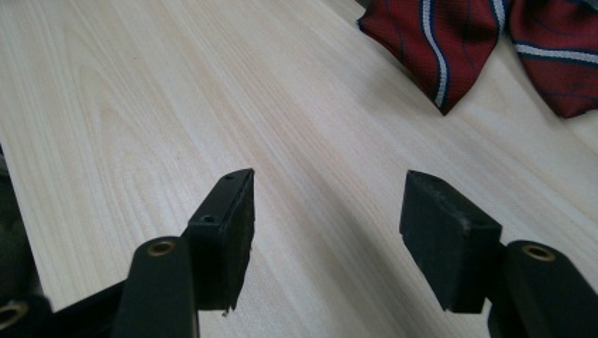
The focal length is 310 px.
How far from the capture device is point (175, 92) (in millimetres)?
182

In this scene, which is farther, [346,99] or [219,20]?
[219,20]

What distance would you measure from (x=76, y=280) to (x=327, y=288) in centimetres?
13.0

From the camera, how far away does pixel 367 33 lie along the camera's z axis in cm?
13.2

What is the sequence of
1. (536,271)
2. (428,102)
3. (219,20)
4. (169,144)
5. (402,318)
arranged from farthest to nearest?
(219,20) → (169,144) → (428,102) → (402,318) → (536,271)

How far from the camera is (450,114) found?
148mm

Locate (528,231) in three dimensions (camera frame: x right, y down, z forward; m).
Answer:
(0.096, 0.026, 0.127)

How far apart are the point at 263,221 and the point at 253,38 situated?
110mm

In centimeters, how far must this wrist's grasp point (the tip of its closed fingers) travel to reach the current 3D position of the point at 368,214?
4.0

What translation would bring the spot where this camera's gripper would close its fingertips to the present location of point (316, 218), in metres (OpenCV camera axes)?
(0.000, 0.017, 0.032)

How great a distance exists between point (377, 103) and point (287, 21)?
3.03 inches

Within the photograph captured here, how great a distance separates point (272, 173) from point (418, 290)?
0.276 ft

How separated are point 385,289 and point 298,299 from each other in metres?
0.038

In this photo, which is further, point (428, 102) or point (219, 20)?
point (219, 20)

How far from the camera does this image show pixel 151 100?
0.184 meters

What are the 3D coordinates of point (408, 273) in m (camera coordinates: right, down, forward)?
(0.047, 0.045, 0.130)

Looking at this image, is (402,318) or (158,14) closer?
(402,318)

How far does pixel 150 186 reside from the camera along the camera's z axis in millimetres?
166

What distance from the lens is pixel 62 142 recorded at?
0.614 ft

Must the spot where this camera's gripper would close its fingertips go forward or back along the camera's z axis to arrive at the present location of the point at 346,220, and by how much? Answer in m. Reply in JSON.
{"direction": "forward", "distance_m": 0.030}

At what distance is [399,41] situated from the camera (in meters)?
0.132

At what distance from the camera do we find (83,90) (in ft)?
0.646

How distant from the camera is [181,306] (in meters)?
0.051

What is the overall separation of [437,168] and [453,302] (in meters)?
0.081

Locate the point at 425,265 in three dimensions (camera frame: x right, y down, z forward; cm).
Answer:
(3.5, 2.7, 8.5)

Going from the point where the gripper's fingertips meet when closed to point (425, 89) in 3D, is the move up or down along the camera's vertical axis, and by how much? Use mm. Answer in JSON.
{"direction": "up", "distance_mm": 43}

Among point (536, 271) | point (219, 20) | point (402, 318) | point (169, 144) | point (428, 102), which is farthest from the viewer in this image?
point (219, 20)
